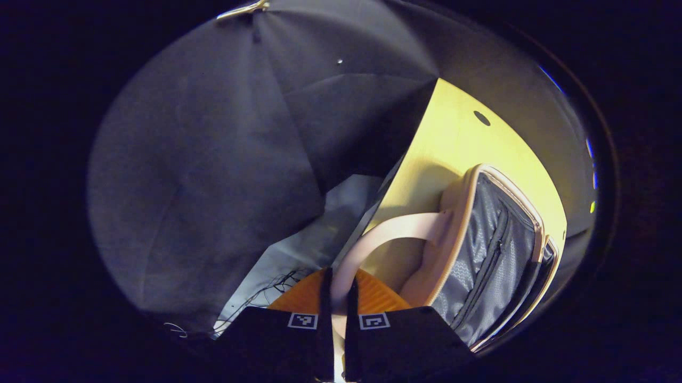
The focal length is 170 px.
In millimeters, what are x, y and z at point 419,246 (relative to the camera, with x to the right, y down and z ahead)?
(95, 72, 184)

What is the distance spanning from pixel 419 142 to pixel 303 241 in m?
0.761

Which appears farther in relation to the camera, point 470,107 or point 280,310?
point 470,107

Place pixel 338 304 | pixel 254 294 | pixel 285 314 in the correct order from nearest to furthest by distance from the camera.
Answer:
pixel 285 314 < pixel 338 304 < pixel 254 294

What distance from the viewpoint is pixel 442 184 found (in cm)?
23.1

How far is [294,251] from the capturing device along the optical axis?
2.671ft

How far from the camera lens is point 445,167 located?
0.241 meters

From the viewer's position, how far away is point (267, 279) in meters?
0.767

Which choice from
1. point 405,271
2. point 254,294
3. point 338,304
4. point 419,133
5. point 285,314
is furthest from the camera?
point 254,294

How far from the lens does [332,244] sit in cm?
83.8

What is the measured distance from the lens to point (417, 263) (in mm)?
176

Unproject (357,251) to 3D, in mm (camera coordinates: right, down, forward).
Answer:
(12, 48, 120)

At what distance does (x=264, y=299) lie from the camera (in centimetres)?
74.1

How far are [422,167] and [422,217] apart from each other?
0.428 feet

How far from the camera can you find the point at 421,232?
13.6 cm

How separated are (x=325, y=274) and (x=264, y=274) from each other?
34.78 inches

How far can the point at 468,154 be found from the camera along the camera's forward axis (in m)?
0.257

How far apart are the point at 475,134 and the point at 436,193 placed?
24.0 cm

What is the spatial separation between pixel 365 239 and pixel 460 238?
8.1cm

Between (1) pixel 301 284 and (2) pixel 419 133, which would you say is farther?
(2) pixel 419 133

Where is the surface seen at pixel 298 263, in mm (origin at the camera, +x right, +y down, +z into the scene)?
(-226, 409, 799)

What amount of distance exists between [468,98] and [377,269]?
55.5cm

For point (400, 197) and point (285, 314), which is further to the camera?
point (400, 197)
